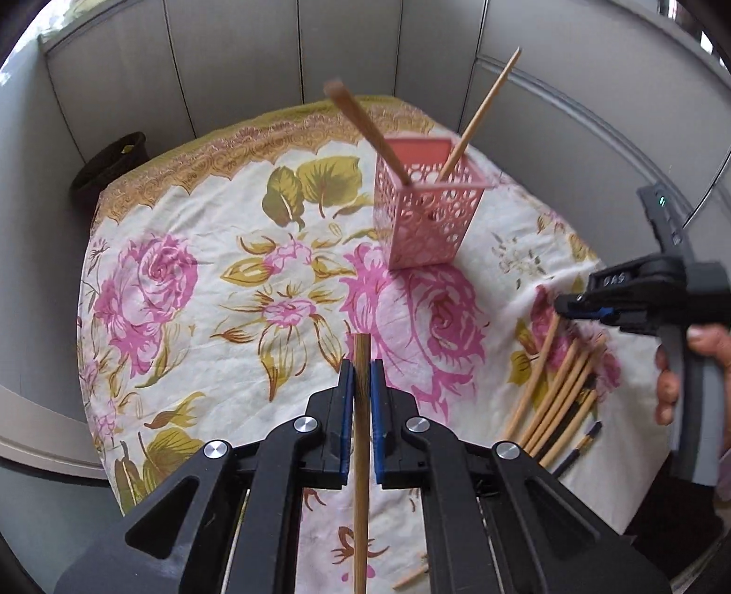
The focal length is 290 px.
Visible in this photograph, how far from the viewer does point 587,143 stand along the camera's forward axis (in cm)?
47.1

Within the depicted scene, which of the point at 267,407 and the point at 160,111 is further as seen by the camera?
the point at 160,111

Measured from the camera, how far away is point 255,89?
72.0 centimetres

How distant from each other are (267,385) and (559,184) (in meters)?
0.821

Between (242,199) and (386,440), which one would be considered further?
(242,199)

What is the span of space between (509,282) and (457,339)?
0.295 ft

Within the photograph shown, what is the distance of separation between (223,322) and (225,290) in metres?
0.033

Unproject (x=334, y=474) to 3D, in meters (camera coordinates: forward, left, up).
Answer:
(0.065, 0.008, -0.046)

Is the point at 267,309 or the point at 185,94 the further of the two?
the point at 185,94

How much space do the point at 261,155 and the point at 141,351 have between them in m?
0.299

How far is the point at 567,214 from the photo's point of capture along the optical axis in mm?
637

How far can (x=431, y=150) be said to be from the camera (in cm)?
22.9

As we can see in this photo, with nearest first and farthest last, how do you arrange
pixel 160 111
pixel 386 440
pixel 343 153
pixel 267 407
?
pixel 386 440
pixel 267 407
pixel 343 153
pixel 160 111

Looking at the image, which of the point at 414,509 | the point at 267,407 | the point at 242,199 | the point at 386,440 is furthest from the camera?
the point at 242,199

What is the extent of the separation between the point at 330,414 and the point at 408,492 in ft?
0.443

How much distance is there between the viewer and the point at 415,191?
18.3 centimetres

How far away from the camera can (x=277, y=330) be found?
0.755 ft

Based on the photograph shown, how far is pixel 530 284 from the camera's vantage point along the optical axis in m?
0.265

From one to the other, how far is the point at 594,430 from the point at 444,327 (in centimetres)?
18.2

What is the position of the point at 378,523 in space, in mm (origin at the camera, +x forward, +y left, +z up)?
(155, -9, -156)

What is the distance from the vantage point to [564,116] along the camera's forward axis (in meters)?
0.487

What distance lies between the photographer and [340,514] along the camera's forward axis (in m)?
0.157

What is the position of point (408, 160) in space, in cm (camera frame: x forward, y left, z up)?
(23.5, -3.8, 12.1)
